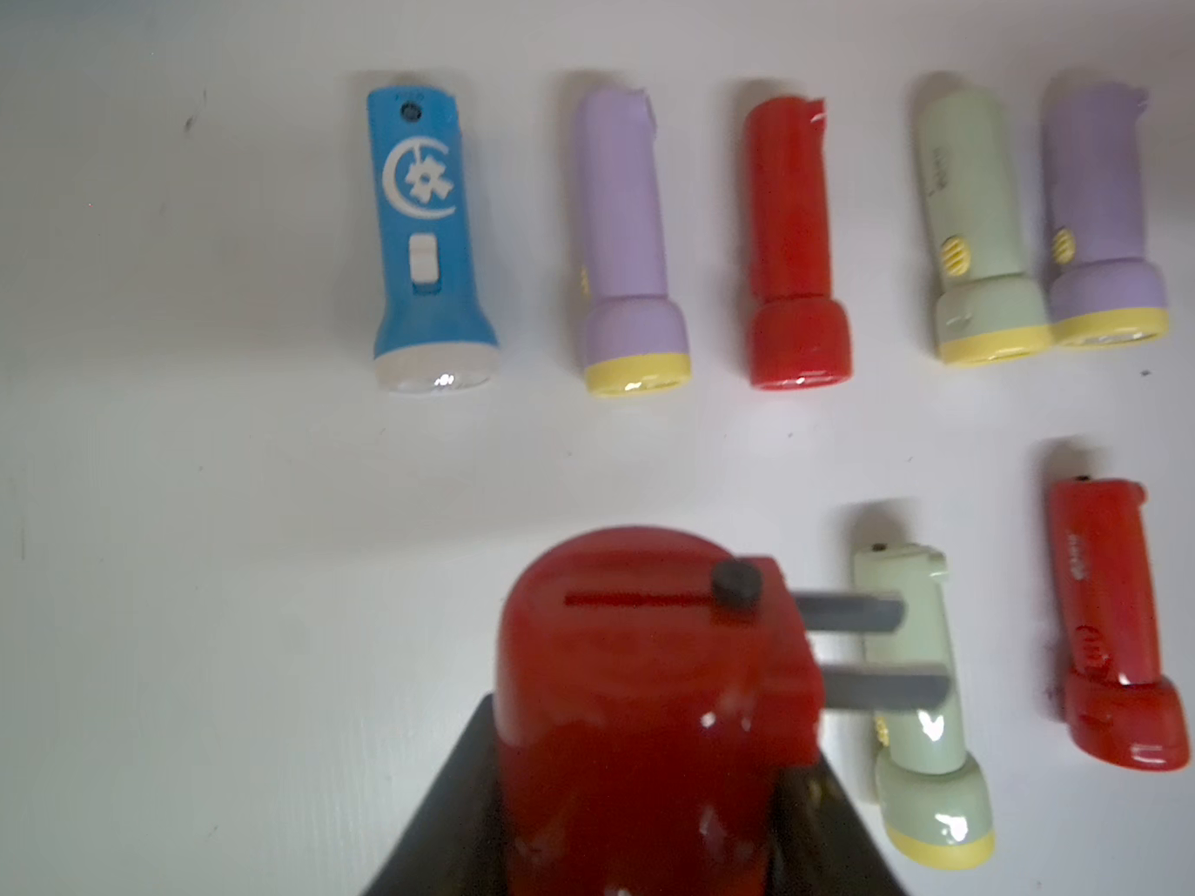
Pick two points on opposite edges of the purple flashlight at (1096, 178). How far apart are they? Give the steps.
Actual size ≈ 12.3 cm
Endpoints: (1087, 83), (1112, 343)
Size in the image = √((1112 - 1087)² + (343 - 83)²) = 261 px
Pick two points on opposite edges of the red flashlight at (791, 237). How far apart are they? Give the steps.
Actual size ≈ 12.1 cm
Endpoints: (781, 97), (802, 387)
Size in the image = √((802 - 781)² + (387 - 97)²) = 291 px
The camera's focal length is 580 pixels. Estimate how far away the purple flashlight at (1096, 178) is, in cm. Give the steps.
Depth = focal length · actual size / size in the image = 580 · 12.3 / 261 = 27.3 cm
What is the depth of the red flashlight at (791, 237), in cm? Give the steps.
Depth = focal length · actual size / size in the image = 580 · 12.1 / 291 = 24.1 cm
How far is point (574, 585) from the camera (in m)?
0.076
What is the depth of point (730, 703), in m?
0.066
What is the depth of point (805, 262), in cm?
25.2
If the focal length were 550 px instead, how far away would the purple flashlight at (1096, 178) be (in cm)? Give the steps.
Depth = focal length · actual size / size in the image = 550 · 12.3 / 261 = 25.9 cm
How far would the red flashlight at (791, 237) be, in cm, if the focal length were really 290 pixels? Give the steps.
Depth = focal length · actual size / size in the image = 290 · 12.1 / 291 = 12.1 cm
